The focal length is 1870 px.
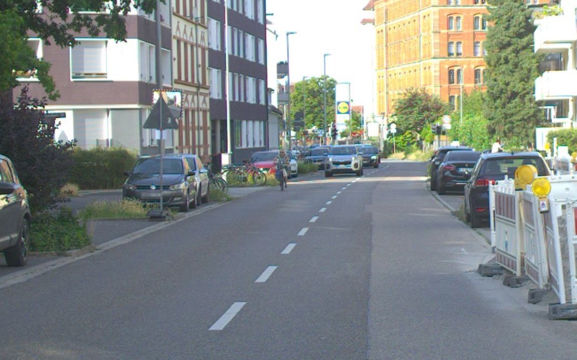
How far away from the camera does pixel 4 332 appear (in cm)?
1644

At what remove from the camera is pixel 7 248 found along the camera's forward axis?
78.2ft

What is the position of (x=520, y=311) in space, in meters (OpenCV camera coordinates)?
(2.21, 1.25, 17.75)

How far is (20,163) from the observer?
25.3 meters

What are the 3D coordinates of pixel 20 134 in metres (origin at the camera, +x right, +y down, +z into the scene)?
(-4.27, -0.73, 30.04)

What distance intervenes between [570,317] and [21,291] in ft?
23.1

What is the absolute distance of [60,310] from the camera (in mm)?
18779

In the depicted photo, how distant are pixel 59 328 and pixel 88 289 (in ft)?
15.1

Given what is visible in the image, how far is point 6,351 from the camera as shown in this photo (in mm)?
14841

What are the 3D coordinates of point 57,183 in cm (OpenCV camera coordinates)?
(-372, 5, 3038)

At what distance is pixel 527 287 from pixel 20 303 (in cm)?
558

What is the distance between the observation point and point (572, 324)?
1658 cm

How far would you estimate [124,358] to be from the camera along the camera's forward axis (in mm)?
14128

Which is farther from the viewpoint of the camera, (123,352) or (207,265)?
(207,265)

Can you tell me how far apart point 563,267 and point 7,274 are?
8098mm

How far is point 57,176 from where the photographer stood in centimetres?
2999

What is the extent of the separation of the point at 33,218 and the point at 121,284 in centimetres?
357

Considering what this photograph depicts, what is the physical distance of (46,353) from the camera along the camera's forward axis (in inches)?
576

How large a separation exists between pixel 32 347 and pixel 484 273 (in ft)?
29.9
